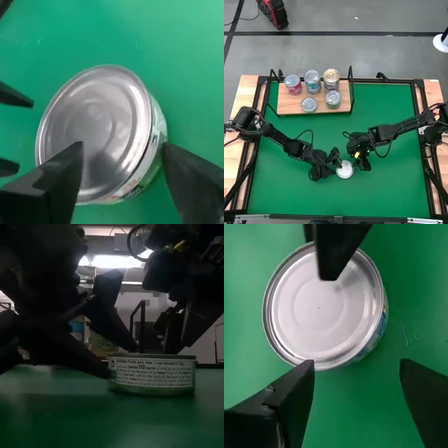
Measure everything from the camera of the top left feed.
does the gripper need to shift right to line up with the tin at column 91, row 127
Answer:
no
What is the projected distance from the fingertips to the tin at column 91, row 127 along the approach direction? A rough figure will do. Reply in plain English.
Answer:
The approach-axis offset between the TCP and the tin at column 91, row 127 is 1 centimeter.
